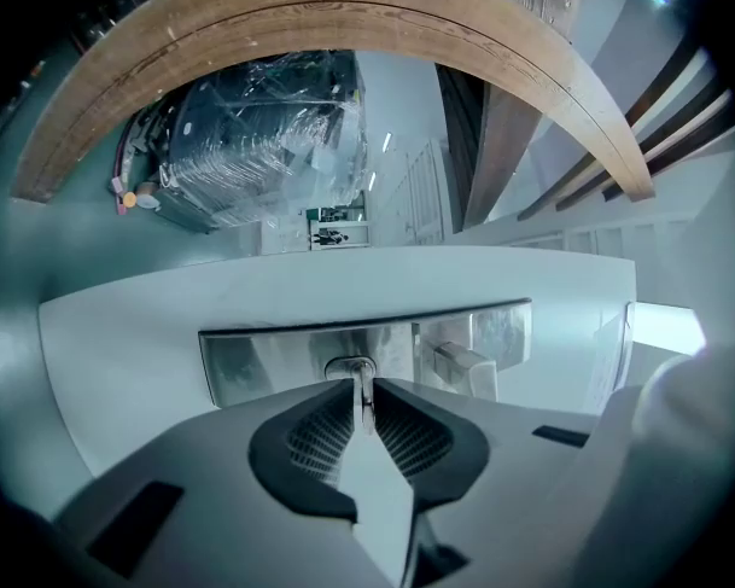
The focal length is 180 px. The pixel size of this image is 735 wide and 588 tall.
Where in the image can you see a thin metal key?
[367,407]

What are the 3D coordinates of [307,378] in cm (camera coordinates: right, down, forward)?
(-4.6, 6.5, 12.9)

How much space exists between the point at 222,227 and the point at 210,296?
3.942 feet

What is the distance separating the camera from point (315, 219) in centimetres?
508.6

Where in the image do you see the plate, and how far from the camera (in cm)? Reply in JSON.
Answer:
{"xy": [257, 361], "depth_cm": 12.4}

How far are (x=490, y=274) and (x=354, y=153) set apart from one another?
0.70 m

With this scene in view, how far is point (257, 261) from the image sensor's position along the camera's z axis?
5.08 inches

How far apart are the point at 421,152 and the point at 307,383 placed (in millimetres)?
3421

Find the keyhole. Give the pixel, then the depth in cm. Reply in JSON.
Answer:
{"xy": [355, 371], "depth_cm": 13.0}

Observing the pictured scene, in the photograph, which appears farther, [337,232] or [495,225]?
[337,232]

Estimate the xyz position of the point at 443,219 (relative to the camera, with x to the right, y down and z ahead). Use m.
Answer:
(1.023, -1.005, 2.248)

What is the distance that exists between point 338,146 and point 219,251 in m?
1.35

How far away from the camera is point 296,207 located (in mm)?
902

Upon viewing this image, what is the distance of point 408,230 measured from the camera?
132.30 inches

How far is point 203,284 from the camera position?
12.2 cm

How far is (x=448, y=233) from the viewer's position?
2205 millimetres

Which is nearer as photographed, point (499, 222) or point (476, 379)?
point (476, 379)

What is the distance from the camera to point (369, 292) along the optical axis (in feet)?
0.47

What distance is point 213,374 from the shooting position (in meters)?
0.12

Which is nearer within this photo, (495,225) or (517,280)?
(517,280)
